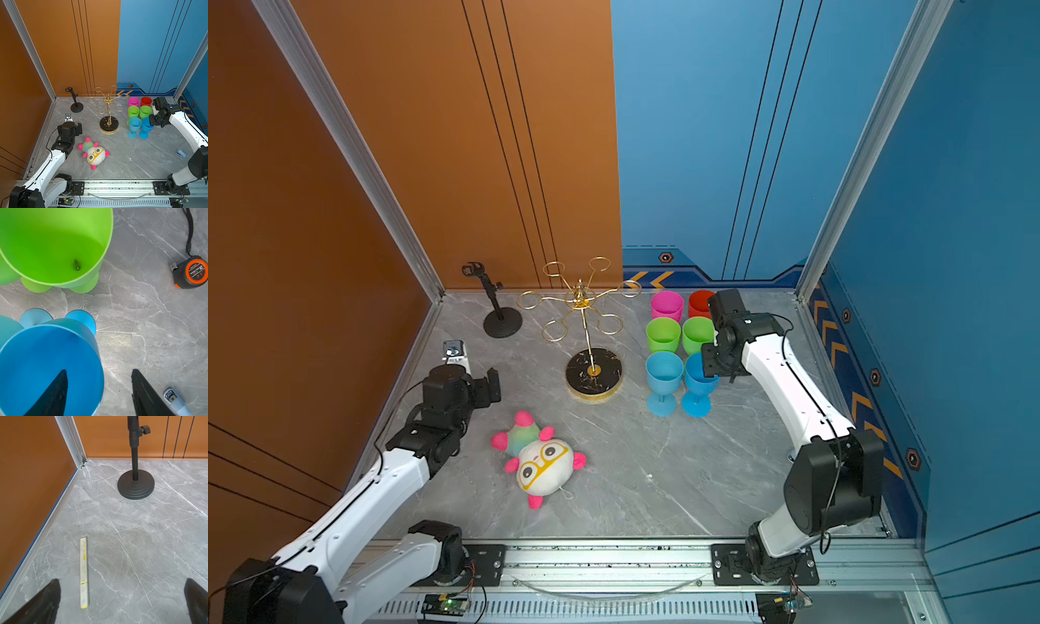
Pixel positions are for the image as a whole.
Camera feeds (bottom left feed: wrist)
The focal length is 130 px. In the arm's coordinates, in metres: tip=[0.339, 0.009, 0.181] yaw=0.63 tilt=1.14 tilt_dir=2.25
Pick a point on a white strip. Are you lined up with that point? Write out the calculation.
White strip: at (83, 573)
Spot straight below the gripper: (131, 607)
Error right in the image: about -0.092 m
Error up in the image: about 0.055 m
Image right, in the arm's axes = (cos(yaw), sin(yaw)) = (cos(0.63), sin(0.63)) = (0.808, 0.589)
Image up, in the arm's axes = (-sin(yaw), cos(yaw)) = (-0.589, 0.808)
Move = error right * image right + error up * image up = -0.092 * (0.808, 0.589) + 0.055 * (-0.589, 0.808) = (-0.107, -0.010) m
New position = tip + move = (0.339, 0.009) + (-0.107, -0.010) = (0.232, -0.001) m
Length of the move = sqrt((-0.107)^2 + (-0.010)^2) = 0.107 m
Lined up (within 0.02 m)? 0.107 >= 0.02, so no
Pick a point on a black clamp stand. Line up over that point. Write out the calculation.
Black clamp stand: at (135, 484)
Spot straight below the gripper: (131, 607)
Error right in the image: about 0.028 m
Error up in the image: about 0.271 m
Image right, in the arm's axes = (cos(yaw), sin(yaw)) = (cos(0.63), sin(0.63)) = (0.808, 0.589)
Image up, in the arm's axes = (-sin(yaw), cos(yaw)) = (-0.589, 0.808)
Move = error right * image right + error up * image up = 0.028 * (0.808, 0.589) + 0.271 * (-0.589, 0.808) = (-0.137, 0.235) m
New position = tip + move = (0.339, 0.009) + (-0.137, 0.235) = (0.202, 0.244) m
Length of the move = sqrt((-0.137)^2 + 0.235^2) = 0.272 m
Already lined up (within 0.02 m)? 0.272 >= 0.02, so no
